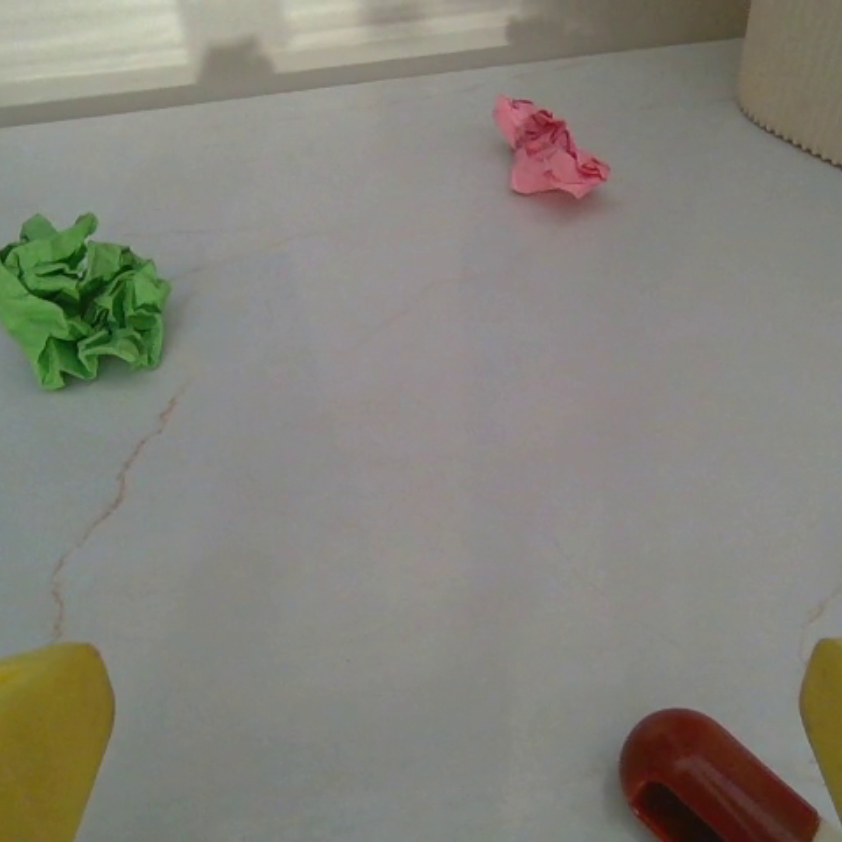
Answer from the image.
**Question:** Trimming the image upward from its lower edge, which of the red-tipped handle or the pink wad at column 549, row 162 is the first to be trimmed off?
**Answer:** The red-tipped handle

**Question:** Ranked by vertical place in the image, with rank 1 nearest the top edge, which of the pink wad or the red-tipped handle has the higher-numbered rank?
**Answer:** The red-tipped handle

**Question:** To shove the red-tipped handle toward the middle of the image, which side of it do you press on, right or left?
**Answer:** Right

